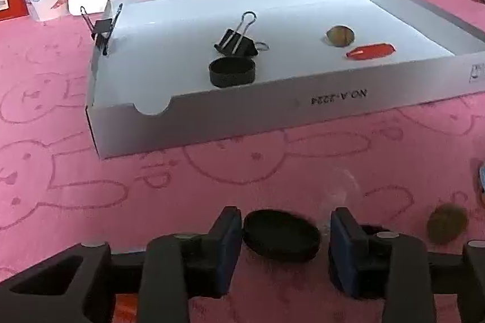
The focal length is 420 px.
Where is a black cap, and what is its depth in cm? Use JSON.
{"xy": [281, 234], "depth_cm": 16.7}
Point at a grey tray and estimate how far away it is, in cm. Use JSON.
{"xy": [291, 121], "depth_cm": 25.3}
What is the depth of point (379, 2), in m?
0.46
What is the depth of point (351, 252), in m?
0.10
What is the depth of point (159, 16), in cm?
40.4
